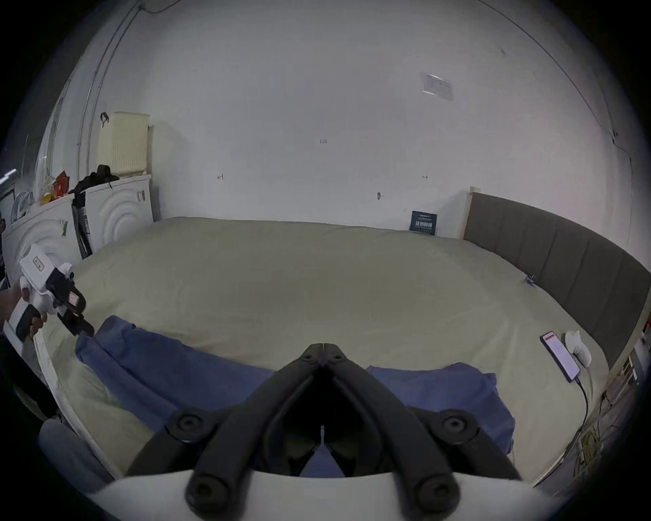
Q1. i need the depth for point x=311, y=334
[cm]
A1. Roughly 30.9 cm.

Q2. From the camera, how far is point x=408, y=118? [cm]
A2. About 83.9 cm from the camera.

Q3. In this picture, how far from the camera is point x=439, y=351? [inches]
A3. Looks like 10.7 in.

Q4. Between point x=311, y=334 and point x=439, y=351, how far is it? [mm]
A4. Around 226 mm, point to point.

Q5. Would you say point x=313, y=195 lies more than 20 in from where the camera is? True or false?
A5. True.

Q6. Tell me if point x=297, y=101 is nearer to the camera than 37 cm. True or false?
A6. False.

